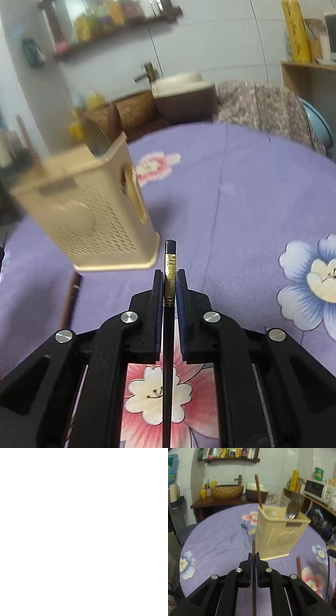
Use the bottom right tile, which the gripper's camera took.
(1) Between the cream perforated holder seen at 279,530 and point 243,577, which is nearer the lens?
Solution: point 243,577
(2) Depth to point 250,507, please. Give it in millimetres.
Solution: 553 millimetres
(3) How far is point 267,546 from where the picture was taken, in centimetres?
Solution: 19.9 centimetres
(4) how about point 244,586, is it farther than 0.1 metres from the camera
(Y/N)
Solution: N
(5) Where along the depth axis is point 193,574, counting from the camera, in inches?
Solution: 6.4 inches
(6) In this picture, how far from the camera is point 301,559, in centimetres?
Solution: 25.9 centimetres
